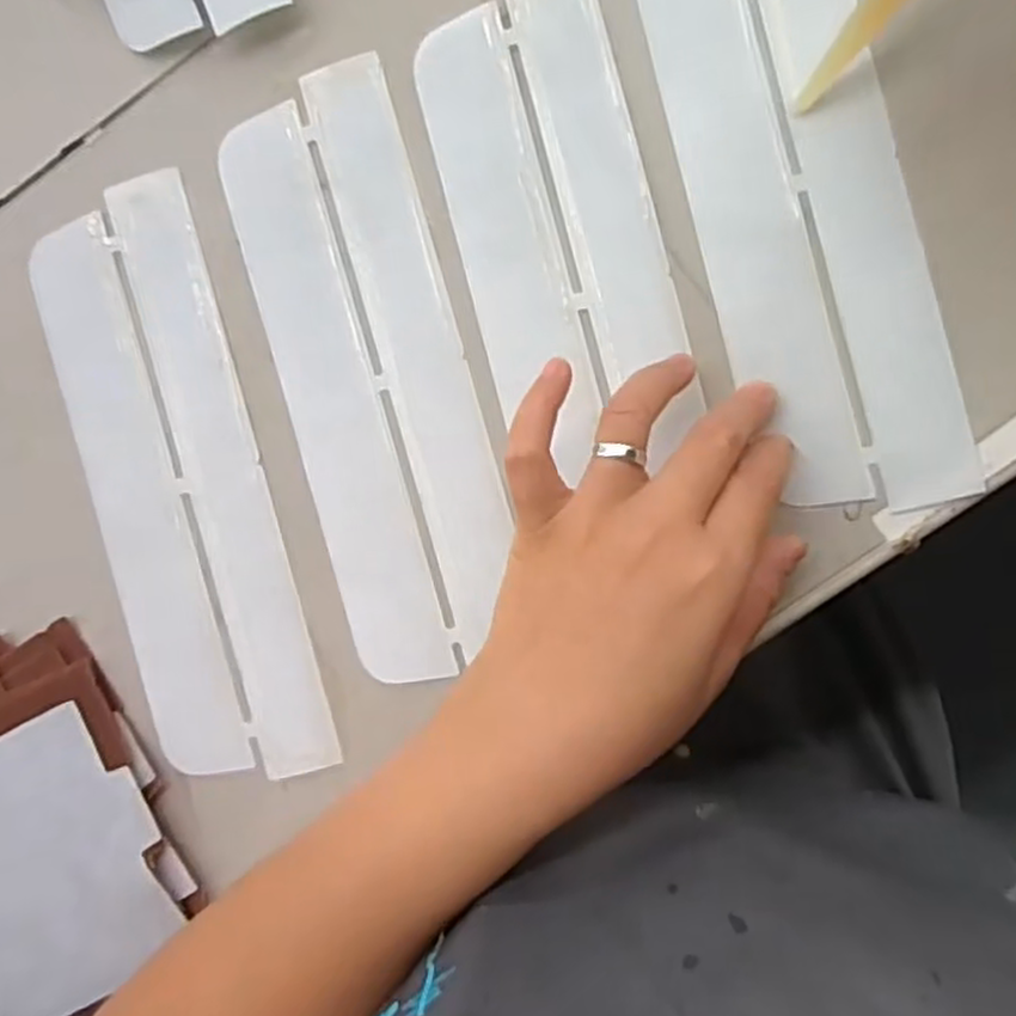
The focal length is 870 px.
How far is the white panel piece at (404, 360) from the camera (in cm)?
31.7
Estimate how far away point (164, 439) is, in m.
0.325
